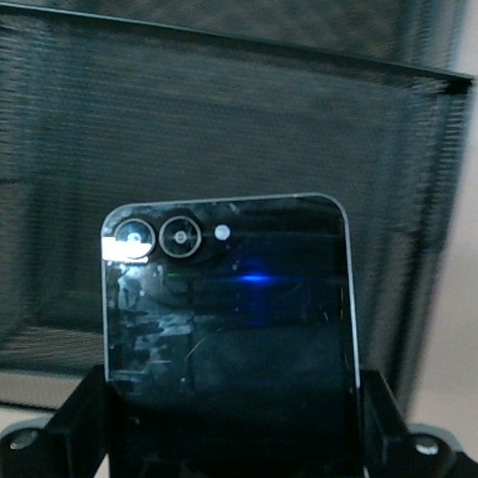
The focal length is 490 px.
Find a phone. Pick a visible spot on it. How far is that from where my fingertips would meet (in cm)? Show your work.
Where the fingertips would meet: pixel (242, 387), depth ≈ 16.4 cm
Phone: pixel (233, 371), depth ≈ 14.3 cm
Ahead = object depth - fingertip depth = 14.3 - 16.4 = -2.1 cm
Right of the fingertips ≈ -0.1 cm
Down from the fingertips ≈ -1.2 cm
Distance = √(ahead² + right² + down²) = √((-2.1)² + (-0.1)² + (-1.2)²) = 2.4 cm
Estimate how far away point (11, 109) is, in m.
0.262
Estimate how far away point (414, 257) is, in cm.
27.4
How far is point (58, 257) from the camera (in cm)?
37.4
